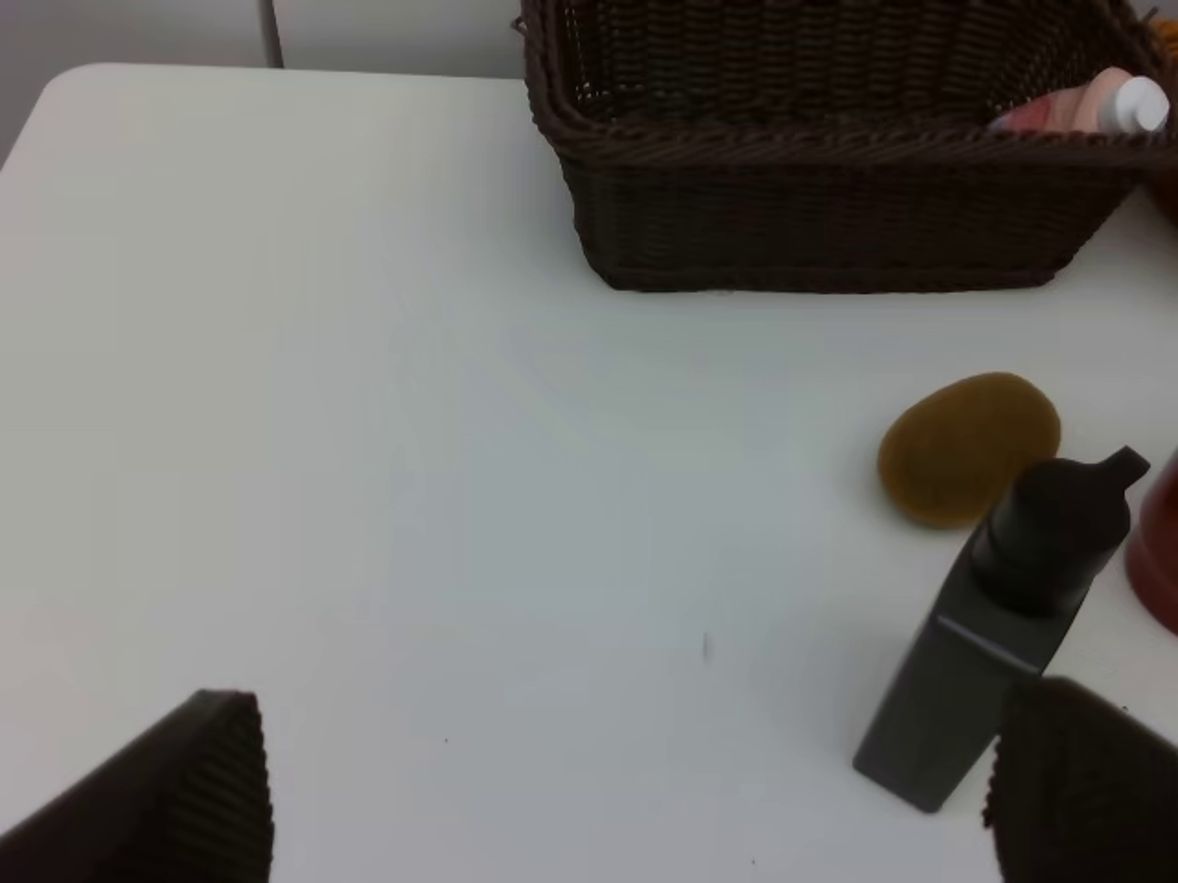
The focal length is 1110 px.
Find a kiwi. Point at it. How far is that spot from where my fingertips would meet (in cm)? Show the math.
Where the fingertips would meet: at (629, 720), depth ~ 12.4 cm
Kiwi: at (967, 447), depth ~ 48.2 cm
Ahead = object depth - fingertip depth = 48.2 - 12.4 = 35.8 cm
Right of the fingertips ~ 15.5 cm
Down from the fingertips ~ -3.0 cm
Total distance = sqrt(ahead**2 + right**2 + down**2) = sqrt(35.8**2 + 15.5**2 + (-3.0)**2) = 39.1 cm
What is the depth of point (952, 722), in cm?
11.3
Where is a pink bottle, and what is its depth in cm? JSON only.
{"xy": [1086, 102], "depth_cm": 56.5}
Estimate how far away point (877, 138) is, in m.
0.512
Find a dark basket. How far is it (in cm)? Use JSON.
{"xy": [829, 184], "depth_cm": 53.8}
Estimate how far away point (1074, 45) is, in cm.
63.2
